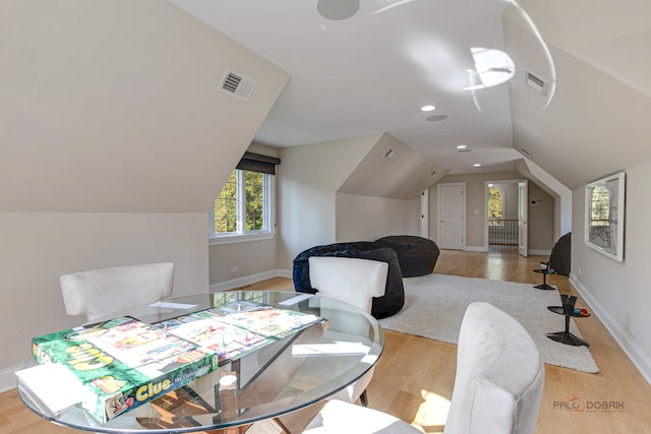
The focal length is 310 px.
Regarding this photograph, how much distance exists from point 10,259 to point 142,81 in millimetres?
1541

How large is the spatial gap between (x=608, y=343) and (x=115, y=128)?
4.39m

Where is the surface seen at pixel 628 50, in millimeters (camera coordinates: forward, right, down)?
(1405, 1356, -748)

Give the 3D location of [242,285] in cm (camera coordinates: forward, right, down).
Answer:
(496, -131, 108)

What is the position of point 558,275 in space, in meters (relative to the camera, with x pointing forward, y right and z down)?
(5.55, 4.13, 1.04)

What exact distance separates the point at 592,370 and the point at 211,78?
3.52m

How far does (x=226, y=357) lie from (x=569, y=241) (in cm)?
639

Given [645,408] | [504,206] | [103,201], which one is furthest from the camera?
[504,206]

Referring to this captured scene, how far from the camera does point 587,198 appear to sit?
152 inches

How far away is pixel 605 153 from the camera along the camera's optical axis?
2.63 metres

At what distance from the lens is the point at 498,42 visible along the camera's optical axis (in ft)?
7.07

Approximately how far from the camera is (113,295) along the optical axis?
180cm

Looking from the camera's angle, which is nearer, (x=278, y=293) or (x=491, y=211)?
(x=278, y=293)

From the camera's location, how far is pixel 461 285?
488 centimetres

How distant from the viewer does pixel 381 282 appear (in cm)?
195

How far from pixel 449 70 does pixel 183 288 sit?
326 centimetres

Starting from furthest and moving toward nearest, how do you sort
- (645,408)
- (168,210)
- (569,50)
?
1. (168,210)
2. (645,408)
3. (569,50)

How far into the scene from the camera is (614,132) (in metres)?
2.17

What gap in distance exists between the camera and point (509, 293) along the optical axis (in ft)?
14.4

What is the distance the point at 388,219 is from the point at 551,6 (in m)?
5.87

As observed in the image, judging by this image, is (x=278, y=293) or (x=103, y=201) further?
(x=103, y=201)

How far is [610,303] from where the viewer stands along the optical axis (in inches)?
122

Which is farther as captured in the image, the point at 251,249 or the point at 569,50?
the point at 251,249
